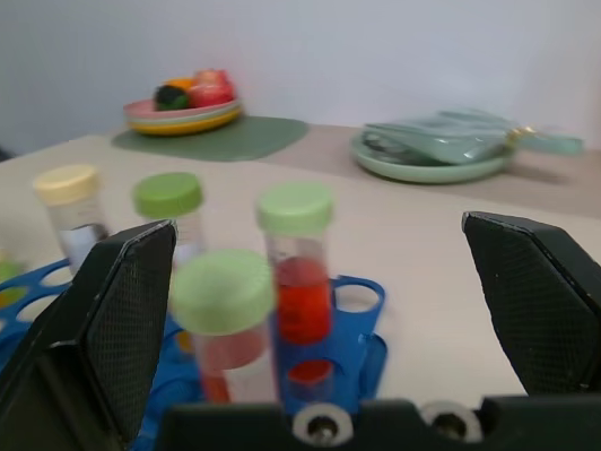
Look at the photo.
depth reading for the spot at pixel (264,155) (cm):
62.2
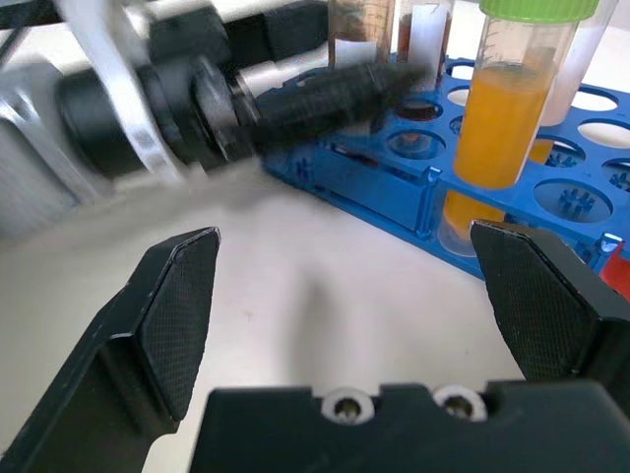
depth reading for the spot at pixel (546,298) (cm):
7.3
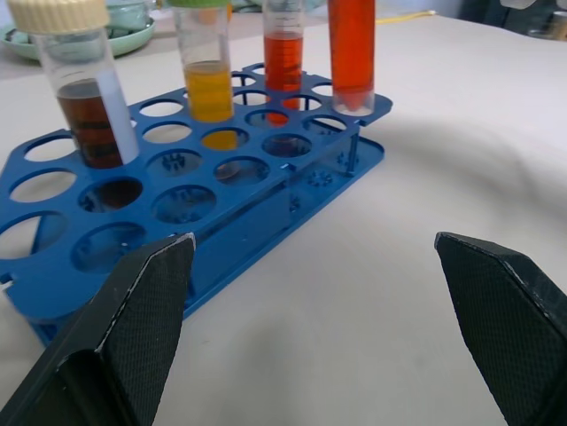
depth reading for the spot at pixel (236,174) (cm):
19.3
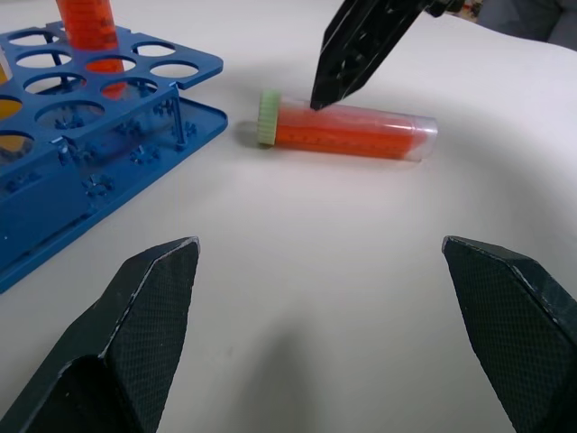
depth reading for the spot at pixel (270,323) (cm):
14.1
